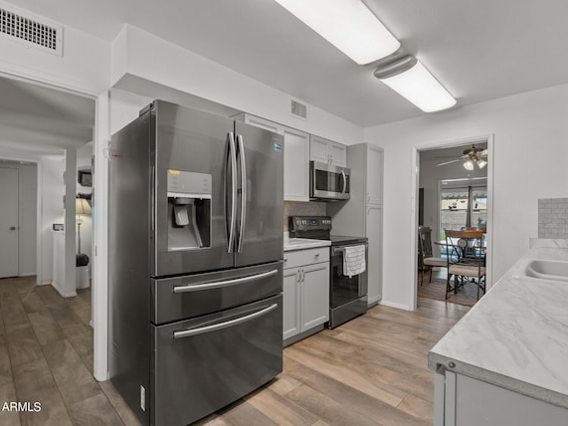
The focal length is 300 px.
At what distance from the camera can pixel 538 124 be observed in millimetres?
2958

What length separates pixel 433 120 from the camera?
367 cm

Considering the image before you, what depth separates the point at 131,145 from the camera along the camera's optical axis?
72.4 inches

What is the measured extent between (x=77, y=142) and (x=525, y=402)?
5.42m

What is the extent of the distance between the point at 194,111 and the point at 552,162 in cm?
333

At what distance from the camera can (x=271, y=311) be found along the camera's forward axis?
6.84 ft

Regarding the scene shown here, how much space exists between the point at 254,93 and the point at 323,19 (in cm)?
114

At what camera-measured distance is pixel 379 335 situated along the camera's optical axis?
2.99 m

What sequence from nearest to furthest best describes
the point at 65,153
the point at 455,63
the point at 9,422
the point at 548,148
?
the point at 9,422, the point at 455,63, the point at 548,148, the point at 65,153

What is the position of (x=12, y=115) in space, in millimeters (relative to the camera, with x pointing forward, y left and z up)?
(3410, 3015, 1077)

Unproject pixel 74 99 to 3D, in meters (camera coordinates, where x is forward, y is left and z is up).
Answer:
(2.75, 1.89, 1.02)

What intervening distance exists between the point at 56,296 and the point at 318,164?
428 centimetres

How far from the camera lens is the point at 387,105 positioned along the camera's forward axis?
338cm

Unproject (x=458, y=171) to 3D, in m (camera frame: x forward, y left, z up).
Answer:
(7.37, -4.31, 1.02)

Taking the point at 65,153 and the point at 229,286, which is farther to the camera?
the point at 65,153

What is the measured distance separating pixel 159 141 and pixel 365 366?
7.22 feet

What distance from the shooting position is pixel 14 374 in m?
2.30

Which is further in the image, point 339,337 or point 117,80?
point 339,337

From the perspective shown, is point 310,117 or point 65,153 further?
point 65,153

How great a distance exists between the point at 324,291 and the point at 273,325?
108cm

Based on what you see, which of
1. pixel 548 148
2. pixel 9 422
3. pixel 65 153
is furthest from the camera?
pixel 65 153

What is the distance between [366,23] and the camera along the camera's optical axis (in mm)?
1832

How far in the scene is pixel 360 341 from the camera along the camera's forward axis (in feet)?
9.35
